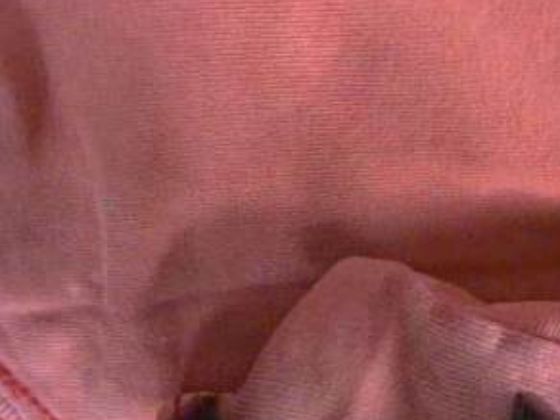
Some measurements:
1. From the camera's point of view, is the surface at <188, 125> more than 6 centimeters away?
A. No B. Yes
B.
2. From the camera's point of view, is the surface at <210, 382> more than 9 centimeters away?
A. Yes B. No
A.
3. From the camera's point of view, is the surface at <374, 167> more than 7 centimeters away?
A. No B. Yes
B.
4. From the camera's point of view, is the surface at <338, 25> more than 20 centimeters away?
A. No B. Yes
A.
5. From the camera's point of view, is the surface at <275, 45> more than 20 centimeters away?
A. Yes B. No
B.
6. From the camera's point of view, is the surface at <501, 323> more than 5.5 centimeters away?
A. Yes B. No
A.
